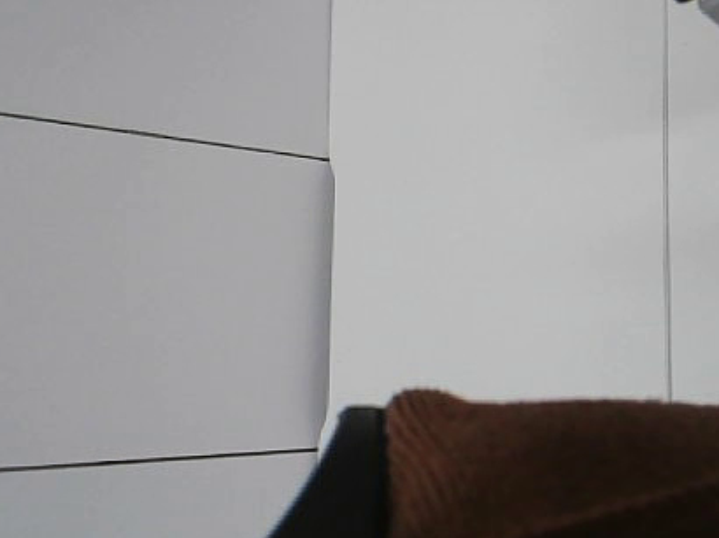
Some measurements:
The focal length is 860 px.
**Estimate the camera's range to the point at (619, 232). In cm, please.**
73.3

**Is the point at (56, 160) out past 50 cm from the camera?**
Yes

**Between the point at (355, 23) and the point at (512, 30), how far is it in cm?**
34.5

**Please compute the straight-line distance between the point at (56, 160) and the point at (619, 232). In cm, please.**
63.6

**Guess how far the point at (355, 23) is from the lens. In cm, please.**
116.1

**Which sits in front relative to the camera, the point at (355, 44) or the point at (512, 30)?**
point at (512, 30)

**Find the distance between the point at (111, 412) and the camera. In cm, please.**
102.7

